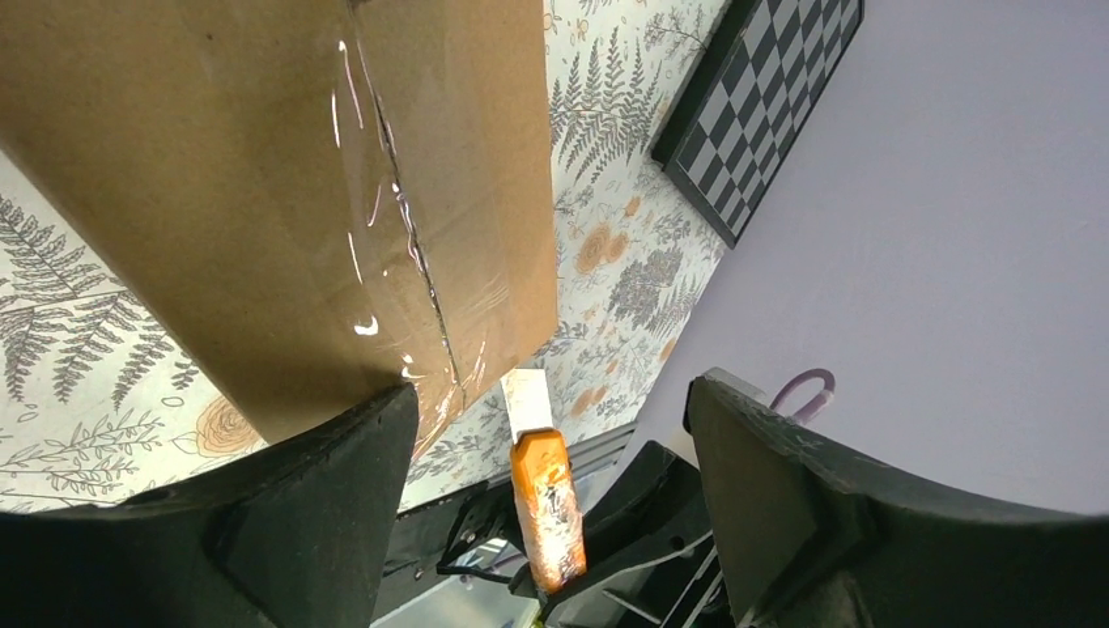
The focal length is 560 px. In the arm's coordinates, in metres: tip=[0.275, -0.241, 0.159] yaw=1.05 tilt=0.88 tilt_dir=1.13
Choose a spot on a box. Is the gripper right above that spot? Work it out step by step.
Box: at (287, 149)
Going straight down, the gripper lands at: (469, 336)
Gap right in the picture ≈ -0.031 m
Gap up in the picture ≈ 0.071 m
Picture right, in the arm's axes = (cos(yaw), sin(yaw)) = (cos(1.05), sin(1.05)) = (0.498, 0.867)
Picture up, in the arm's axes = (-sin(yaw), cos(yaw)) = (-0.867, 0.498)
Move = gap right × picture right + gap up × picture up = -0.031 × (0.498, 0.867) + 0.071 × (-0.867, 0.498) = (-0.077, 0.008) m
New position = tip + move = (0.275, -0.241) + (-0.077, 0.008) = (0.198, -0.233) m
Length of the move = √((-0.077)² + 0.008²) = 0.077 m
Lined up (within 0.02 m)? 0.077 ≥ 0.02, so no
